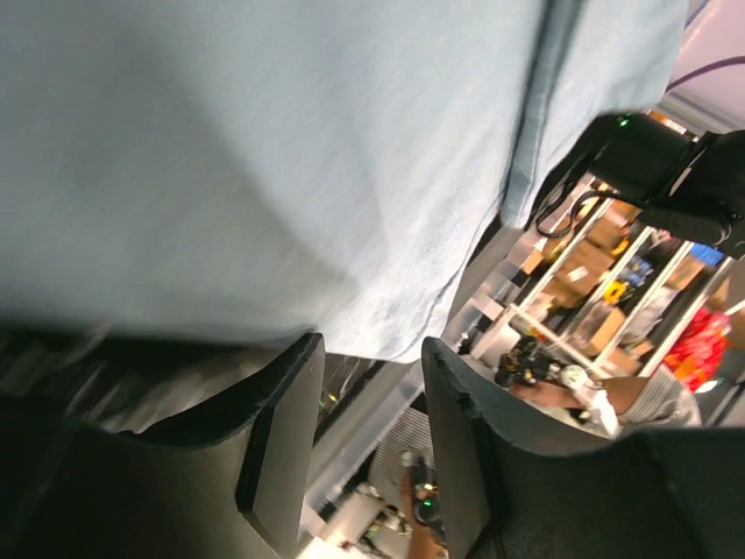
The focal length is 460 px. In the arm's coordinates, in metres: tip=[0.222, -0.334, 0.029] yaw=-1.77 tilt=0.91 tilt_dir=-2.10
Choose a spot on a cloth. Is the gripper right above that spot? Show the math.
Cloth: at (241, 171)
Where the gripper would land: (329, 311)
Offset right in the image ≈ -0.011 m
Offset up in the image ≈ 0.079 m
Image right, in the arm's axes = (cos(yaw), sin(yaw)) = (cos(-1.77), sin(-1.77)) = (-0.198, -0.980)
Image up, in the arm's axes = (-sin(yaw), cos(yaw)) = (0.980, -0.198)
Move = offset right × image right + offset up × image up = -0.011 × (-0.198, -0.980) + 0.079 × (0.980, -0.198) = (0.080, -0.005) m
Goal = tip + move = (0.222, -0.334) + (0.080, -0.005) = (0.302, -0.339) m
Distance to move = √(0.080² + (-0.005)²) = 0.080 m
Lined up (within 0.02 m)? 0.080 ≥ 0.02, so no
